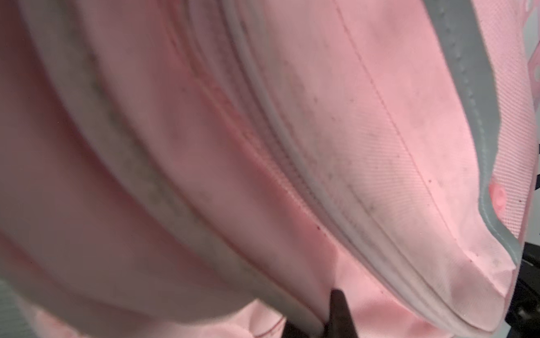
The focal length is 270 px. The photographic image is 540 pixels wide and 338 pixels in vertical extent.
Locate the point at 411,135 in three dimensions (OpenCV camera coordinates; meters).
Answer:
(0.040, -0.009, 0.072)

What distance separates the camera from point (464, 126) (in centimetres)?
7.8

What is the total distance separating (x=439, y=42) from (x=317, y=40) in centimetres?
3.5

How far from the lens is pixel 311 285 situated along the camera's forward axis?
78 mm

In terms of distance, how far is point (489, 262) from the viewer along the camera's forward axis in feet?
0.38

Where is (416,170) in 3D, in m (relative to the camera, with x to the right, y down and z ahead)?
(0.044, 0.000, 0.076)

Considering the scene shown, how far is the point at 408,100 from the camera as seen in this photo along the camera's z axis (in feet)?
0.22

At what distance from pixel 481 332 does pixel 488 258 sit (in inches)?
1.27

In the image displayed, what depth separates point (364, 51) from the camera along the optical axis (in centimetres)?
5.9

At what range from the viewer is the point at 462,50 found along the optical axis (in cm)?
6.6

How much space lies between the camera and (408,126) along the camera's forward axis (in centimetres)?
7.0

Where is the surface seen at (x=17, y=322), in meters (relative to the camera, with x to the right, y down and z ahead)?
(-0.122, 0.070, 0.164)

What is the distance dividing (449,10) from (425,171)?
4.2 cm

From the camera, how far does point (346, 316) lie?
0.08 m

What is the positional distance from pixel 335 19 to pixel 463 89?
48 mm

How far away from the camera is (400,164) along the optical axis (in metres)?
0.07
